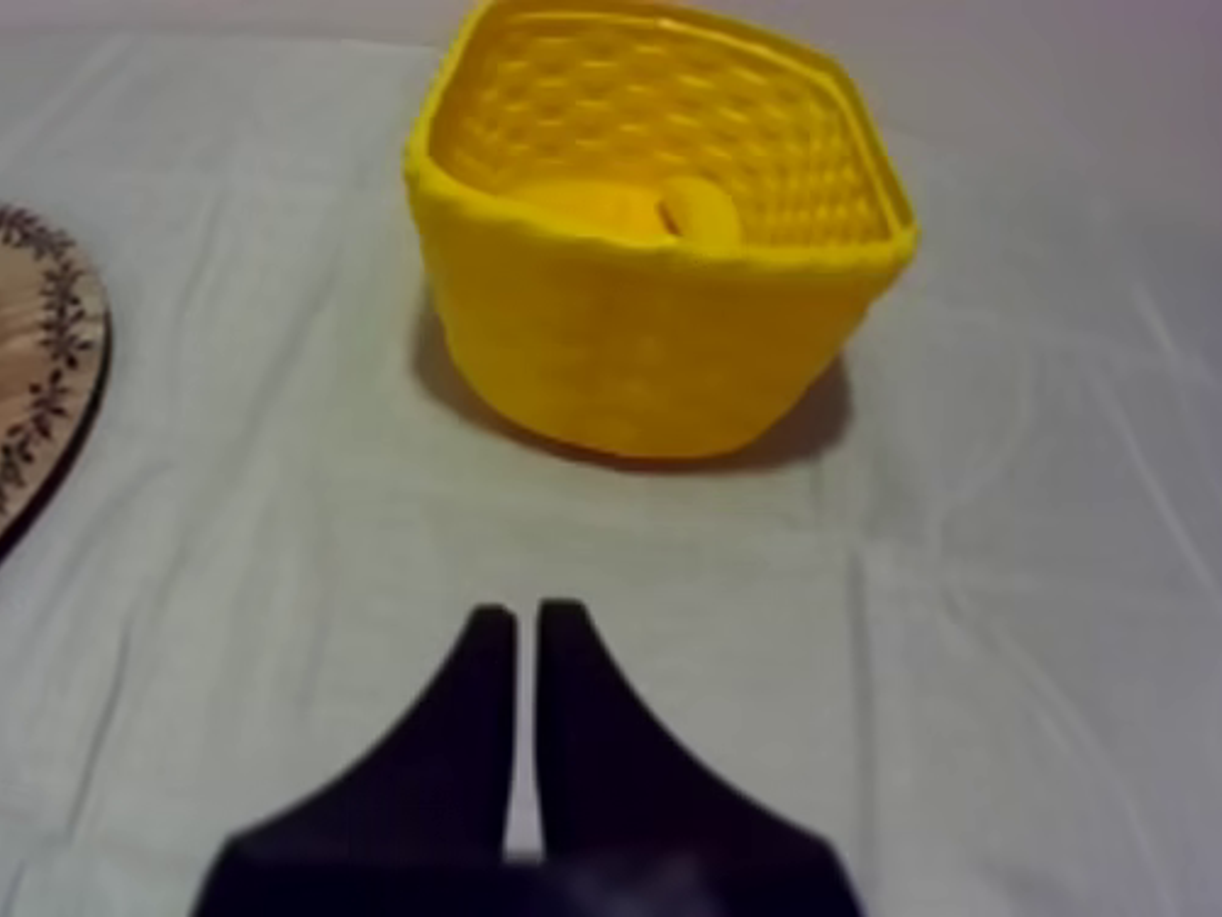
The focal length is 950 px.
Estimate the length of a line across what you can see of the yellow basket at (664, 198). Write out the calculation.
Real span ≈ 16.2 cm
Opposite edges: (407, 145), (864, 308)
Span in the image = √((864 − 407)² + (308 − 145)²) = 485 px
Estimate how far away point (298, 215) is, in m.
0.447
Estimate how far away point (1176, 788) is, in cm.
28.9
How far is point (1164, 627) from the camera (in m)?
0.341
